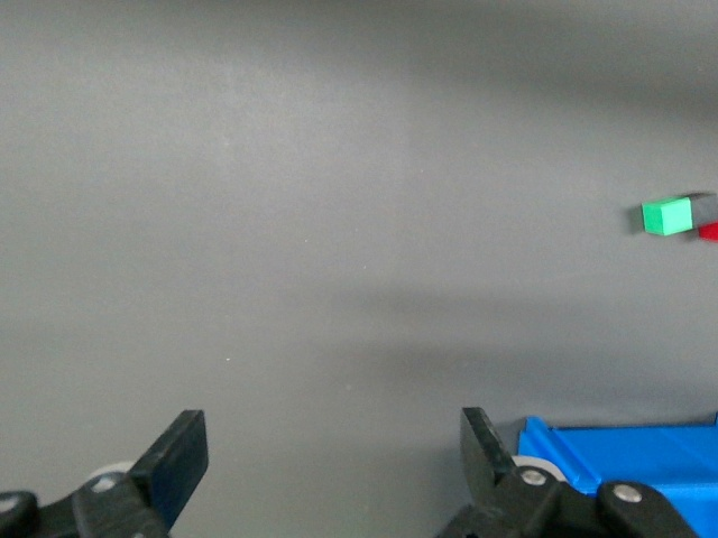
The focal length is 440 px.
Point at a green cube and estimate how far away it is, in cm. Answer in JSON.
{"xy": [666, 218], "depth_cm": 51.1}
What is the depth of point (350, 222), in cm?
53.5
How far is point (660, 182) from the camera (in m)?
0.542
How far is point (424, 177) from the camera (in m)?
0.529
